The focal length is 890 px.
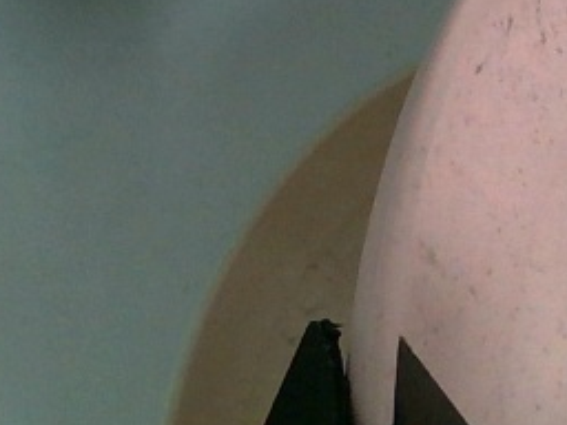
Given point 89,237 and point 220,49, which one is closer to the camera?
point 89,237

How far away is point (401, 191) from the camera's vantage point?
92 millimetres

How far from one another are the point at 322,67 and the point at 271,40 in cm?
1.4

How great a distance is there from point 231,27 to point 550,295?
114 mm

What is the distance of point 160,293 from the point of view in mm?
192

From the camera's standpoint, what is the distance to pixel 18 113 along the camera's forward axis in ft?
0.66

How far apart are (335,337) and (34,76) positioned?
0.14 meters

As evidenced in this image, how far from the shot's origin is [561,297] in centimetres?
13.7

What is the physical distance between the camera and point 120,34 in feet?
0.70

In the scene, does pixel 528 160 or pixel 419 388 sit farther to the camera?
pixel 528 160

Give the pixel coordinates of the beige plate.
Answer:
(266, 335)

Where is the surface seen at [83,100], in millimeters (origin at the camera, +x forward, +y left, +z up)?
(206, 47, 26)

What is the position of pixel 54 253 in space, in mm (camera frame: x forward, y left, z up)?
(192, 50, -9)

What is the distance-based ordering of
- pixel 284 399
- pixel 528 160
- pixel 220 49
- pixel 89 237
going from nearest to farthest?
1. pixel 284 399
2. pixel 528 160
3. pixel 89 237
4. pixel 220 49

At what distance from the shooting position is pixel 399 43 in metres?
0.22

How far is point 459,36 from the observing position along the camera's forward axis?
0.10 meters

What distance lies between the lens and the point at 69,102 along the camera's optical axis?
0.20m
